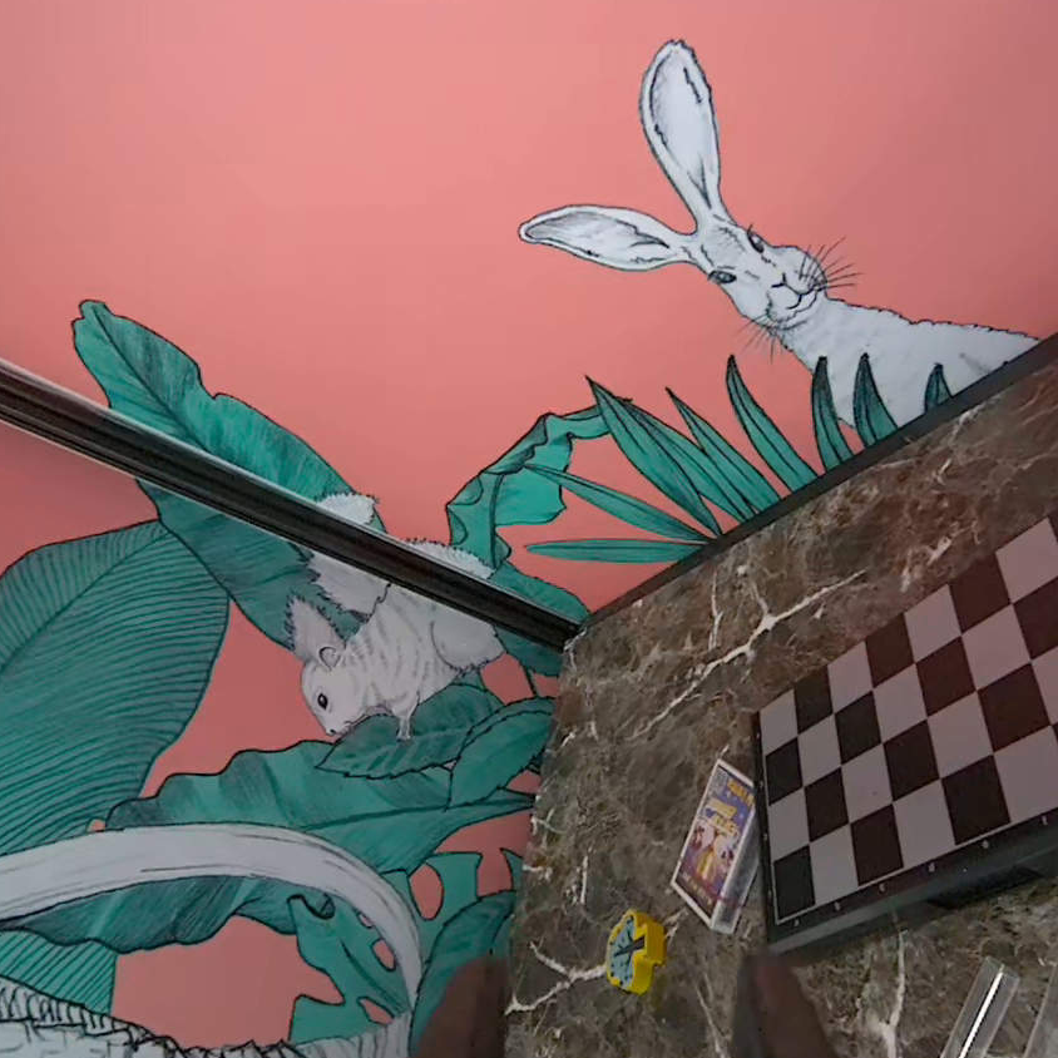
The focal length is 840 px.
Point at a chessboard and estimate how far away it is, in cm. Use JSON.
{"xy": [1048, 717], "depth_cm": 38.5}
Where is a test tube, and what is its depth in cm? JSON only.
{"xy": [1048, 1052], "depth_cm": 35.6}
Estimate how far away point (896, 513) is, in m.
0.57
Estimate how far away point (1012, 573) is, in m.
0.43
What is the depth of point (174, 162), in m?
0.57
